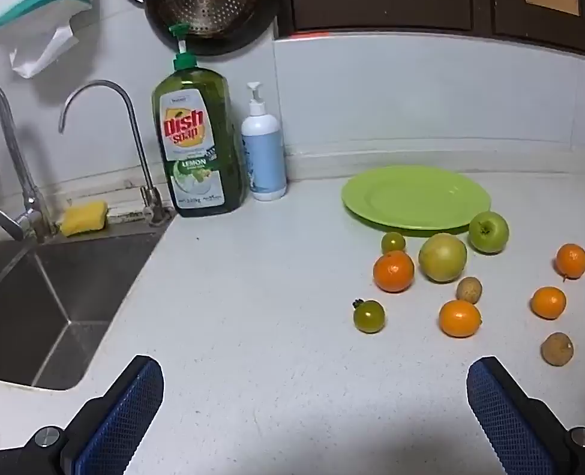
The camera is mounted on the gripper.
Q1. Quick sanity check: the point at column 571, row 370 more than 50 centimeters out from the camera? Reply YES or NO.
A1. NO

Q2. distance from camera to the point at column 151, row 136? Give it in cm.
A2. It's about 61.4 centimeters away.

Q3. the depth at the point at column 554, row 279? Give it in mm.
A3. 335 millimeters or so.

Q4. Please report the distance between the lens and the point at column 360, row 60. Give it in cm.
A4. The point at column 360, row 60 sits about 54.6 centimeters away.

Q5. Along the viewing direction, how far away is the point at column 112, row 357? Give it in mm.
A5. Its depth is about 312 millimeters.

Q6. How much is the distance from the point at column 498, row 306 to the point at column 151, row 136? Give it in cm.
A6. Approximately 59.9 centimeters.

